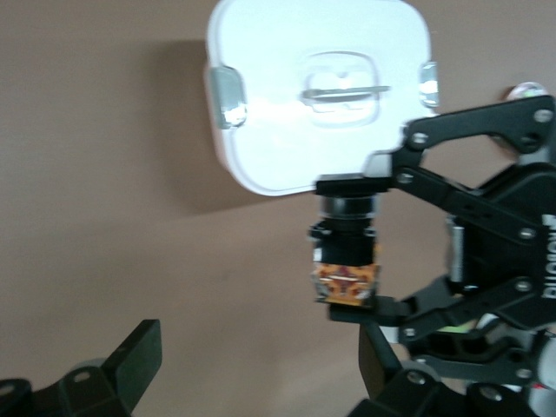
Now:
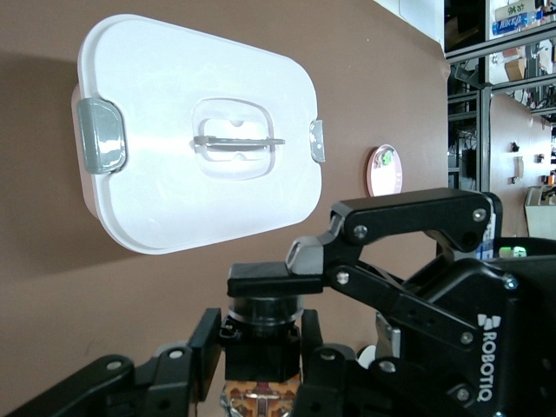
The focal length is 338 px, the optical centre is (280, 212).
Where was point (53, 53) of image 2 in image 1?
[191, 35]
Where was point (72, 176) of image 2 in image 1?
[209, 136]
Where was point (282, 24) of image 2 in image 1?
out of view
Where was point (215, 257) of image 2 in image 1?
hidden
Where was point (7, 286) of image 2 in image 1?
[171, 221]
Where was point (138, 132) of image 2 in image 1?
[255, 91]
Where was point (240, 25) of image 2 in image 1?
out of view
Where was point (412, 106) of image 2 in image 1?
out of view
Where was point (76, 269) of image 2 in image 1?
[215, 211]
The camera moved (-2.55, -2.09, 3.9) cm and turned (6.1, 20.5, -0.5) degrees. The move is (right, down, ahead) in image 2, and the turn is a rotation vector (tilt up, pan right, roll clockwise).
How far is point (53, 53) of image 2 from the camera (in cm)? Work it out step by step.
In image 1: (191, 35)
Lens distortion: small
Corrected for the turn = (191, 35) rotated by (-6.1, -20.5, 0.5) degrees = (53, 51)
Disparity in y = 51 − 53 = -2 px, too small to triangulate
Depth by eye ≈ 40.0 cm
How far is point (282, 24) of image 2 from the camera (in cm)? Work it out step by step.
In image 1: out of view, so can't triangulate
Depth by eye ≈ 67.2 cm
